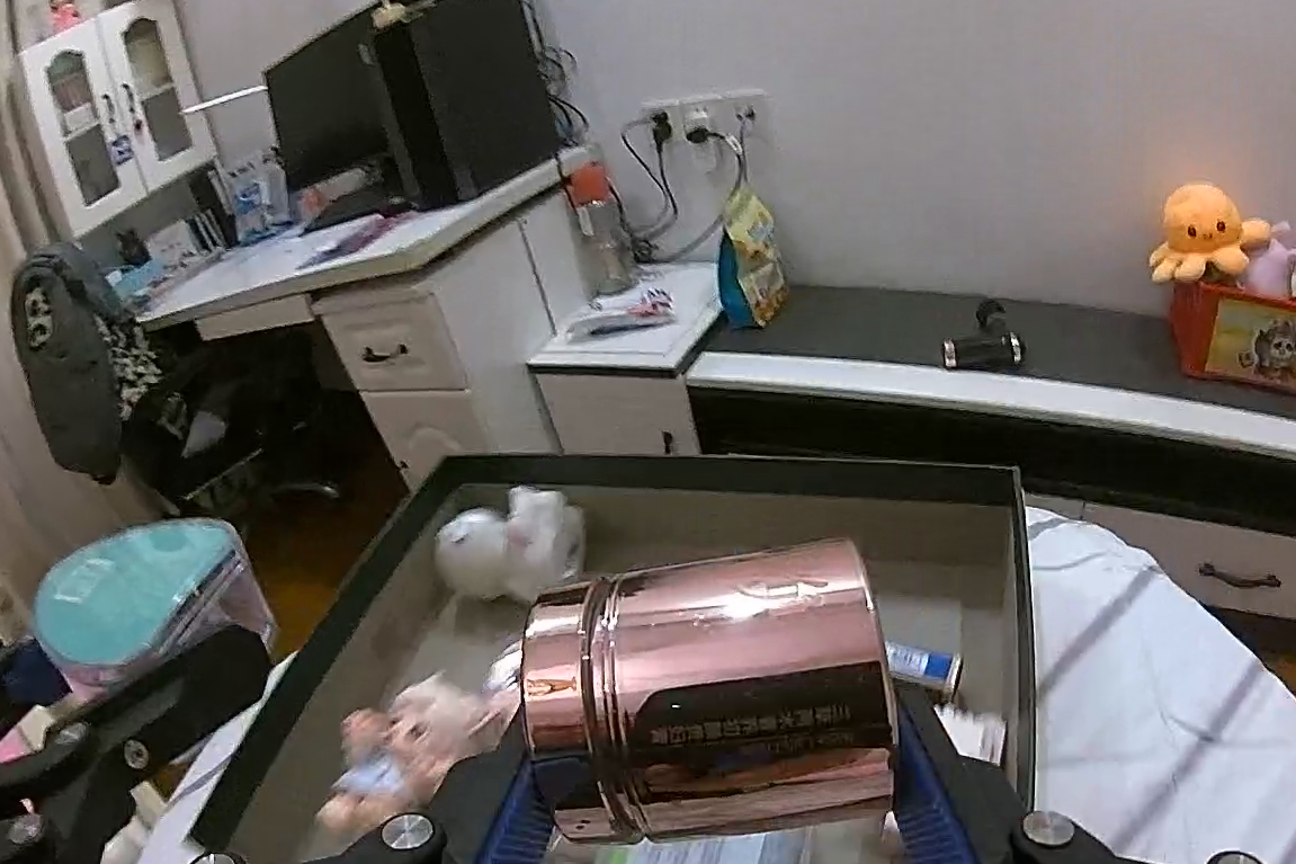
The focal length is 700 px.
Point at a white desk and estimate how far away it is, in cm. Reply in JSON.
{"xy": [421, 281], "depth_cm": 93.2}
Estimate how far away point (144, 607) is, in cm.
10.6
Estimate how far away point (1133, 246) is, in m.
0.971
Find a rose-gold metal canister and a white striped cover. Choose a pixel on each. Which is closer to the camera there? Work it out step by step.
Rose-gold metal canister: pixel (714, 687), depth ≈ 8.8 cm
White striped cover: pixel (1186, 766), depth ≈ 20.1 cm
Compare the depths: 8.8 < 20.1
Answer: rose-gold metal canister
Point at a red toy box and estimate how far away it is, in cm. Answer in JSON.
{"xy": [1266, 339], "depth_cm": 78.3}
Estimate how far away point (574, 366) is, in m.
1.134
